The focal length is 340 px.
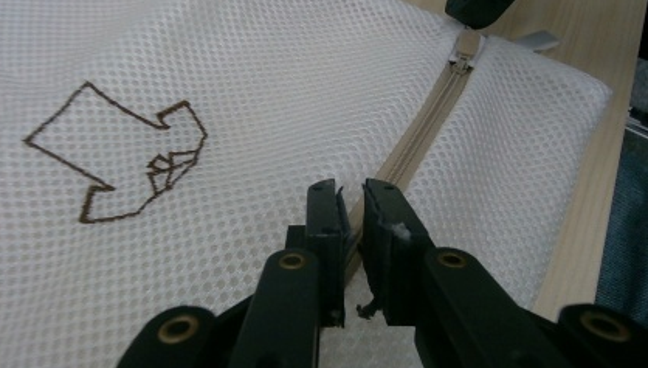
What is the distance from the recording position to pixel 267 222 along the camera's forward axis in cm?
11.4

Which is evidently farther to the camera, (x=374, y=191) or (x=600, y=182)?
(x=600, y=182)

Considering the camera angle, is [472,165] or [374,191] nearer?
[374,191]

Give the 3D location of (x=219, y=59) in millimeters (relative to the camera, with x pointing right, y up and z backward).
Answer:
(-52, 62, -168)

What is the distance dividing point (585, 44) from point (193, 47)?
0.703 feet

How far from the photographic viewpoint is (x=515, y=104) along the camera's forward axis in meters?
0.163

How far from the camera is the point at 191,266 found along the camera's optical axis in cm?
10.9

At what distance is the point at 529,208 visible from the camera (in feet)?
0.467

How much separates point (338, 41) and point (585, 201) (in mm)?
142

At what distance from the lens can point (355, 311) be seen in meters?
0.097

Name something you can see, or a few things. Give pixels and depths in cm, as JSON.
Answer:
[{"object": "brown stitched arrow-shaped emblem", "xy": [124, 152], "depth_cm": 14.2}, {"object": "zipper tape", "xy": [430, 114], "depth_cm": 15.7}, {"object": "metal slider", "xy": [464, 53], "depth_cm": 17.2}]

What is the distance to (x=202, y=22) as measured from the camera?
172 mm

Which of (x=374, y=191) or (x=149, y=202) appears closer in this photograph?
(x=374, y=191)

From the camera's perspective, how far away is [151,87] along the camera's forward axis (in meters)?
0.154

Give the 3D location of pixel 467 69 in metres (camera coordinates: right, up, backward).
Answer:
(0.073, 0.058, -0.170)

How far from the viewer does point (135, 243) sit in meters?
0.127

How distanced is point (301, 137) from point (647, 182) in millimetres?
213

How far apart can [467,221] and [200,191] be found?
103 millimetres
